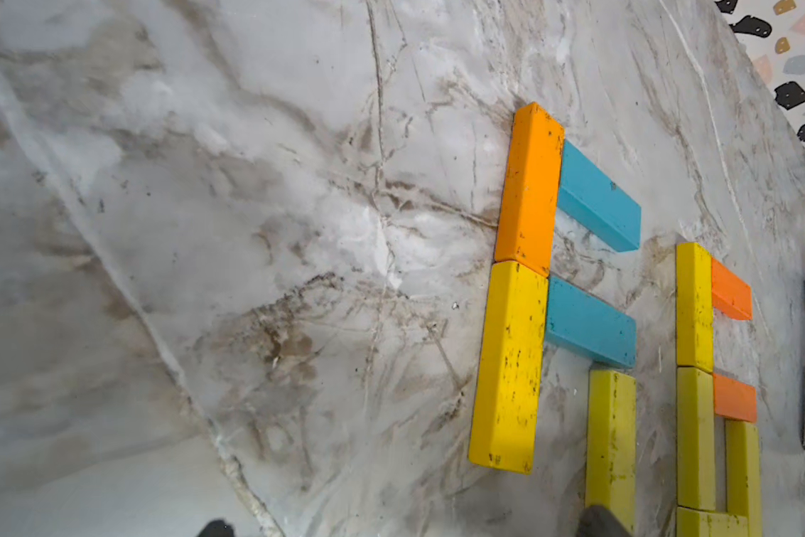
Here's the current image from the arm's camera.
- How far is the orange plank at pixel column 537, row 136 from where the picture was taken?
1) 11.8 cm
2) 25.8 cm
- 2)
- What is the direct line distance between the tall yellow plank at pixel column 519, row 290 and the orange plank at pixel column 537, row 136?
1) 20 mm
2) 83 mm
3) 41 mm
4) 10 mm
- 2)
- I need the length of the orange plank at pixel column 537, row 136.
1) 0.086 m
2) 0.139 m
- 1)
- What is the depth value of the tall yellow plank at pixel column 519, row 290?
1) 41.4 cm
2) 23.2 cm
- 2)
